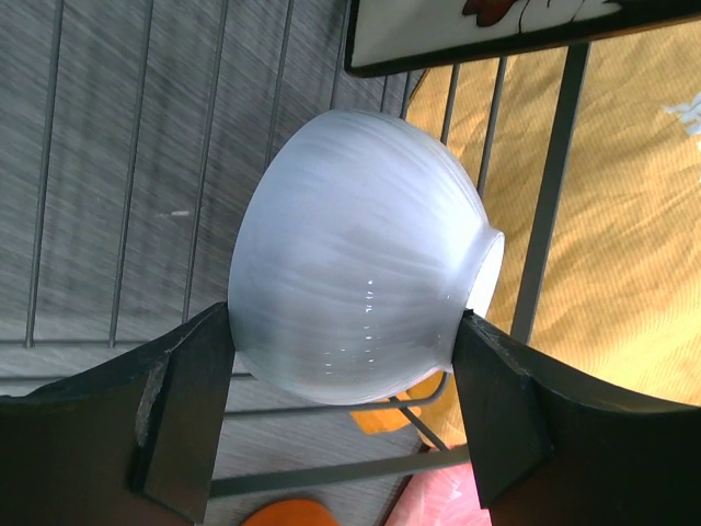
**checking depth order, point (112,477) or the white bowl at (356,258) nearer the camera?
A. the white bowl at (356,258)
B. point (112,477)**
B

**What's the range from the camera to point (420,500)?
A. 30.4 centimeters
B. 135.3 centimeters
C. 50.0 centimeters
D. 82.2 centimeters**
A

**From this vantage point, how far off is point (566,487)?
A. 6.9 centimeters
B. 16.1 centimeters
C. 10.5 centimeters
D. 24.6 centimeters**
A

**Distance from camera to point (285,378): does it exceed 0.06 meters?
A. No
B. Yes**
B

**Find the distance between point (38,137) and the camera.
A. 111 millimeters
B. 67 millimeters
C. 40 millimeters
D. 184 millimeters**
D

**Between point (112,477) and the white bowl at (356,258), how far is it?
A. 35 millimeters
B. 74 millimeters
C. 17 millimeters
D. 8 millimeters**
B

